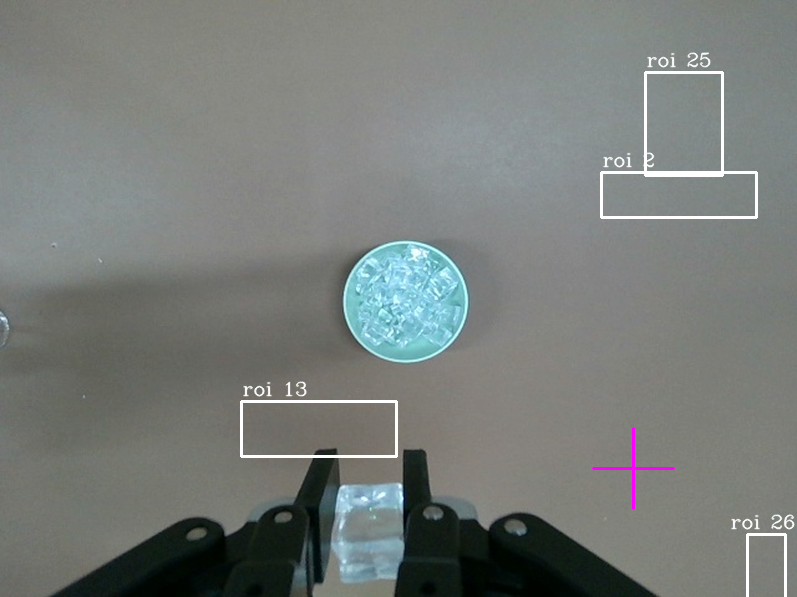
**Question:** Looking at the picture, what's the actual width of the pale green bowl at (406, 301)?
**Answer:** 13.6 centimeters

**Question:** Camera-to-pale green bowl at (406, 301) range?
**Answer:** 53.6 centimeters

